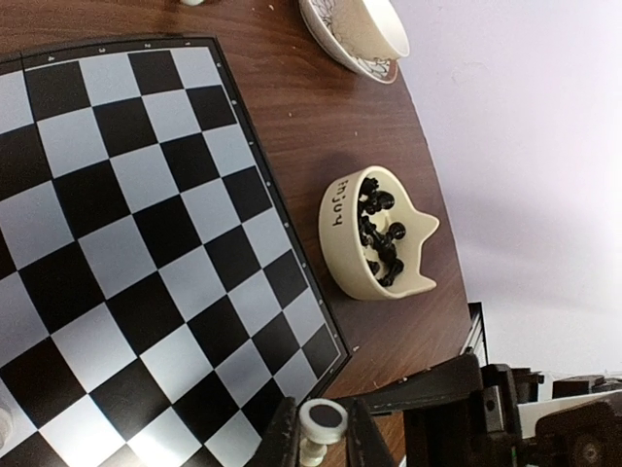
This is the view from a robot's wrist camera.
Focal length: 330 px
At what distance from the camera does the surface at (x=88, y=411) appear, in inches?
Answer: Roughly 4.4 inches.
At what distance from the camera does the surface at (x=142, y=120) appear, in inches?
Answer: Roughly 6.1 inches.
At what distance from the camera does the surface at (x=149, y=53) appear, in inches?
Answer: Roughly 6.3 inches.
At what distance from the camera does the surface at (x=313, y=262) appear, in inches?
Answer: Roughly 10.7 inches.
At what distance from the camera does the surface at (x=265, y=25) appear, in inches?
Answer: Roughly 10.7 inches.
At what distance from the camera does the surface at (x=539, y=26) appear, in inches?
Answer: Roughly 16.0 inches.
